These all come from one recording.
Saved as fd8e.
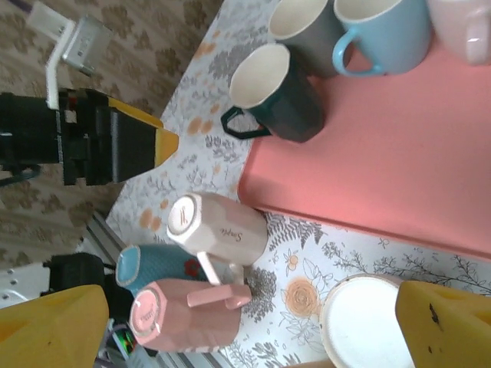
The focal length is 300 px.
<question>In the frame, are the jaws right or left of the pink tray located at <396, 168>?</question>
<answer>Left</answer>
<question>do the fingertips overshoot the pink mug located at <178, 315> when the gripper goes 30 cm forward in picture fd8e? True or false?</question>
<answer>True</answer>
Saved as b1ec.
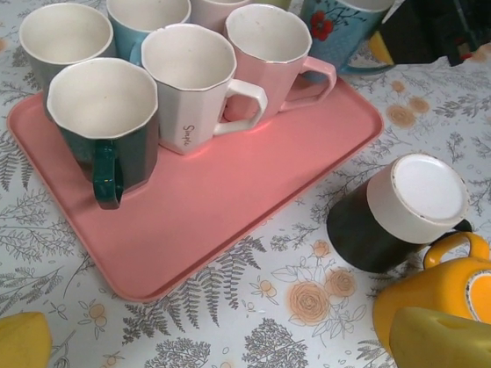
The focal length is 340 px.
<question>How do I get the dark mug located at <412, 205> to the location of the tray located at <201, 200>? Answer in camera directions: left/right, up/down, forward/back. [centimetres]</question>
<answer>Left by 16.8 cm, up by 0.3 cm, forward by 9.0 cm</answer>
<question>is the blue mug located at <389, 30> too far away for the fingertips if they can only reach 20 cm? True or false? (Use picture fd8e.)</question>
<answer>True</answer>
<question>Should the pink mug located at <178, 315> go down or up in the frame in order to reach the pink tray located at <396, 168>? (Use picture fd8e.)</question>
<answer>Up</answer>
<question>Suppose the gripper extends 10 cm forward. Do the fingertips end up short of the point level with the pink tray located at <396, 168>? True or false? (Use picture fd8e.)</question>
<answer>True</answer>
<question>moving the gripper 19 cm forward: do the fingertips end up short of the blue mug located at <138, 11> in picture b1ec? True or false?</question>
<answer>True</answer>
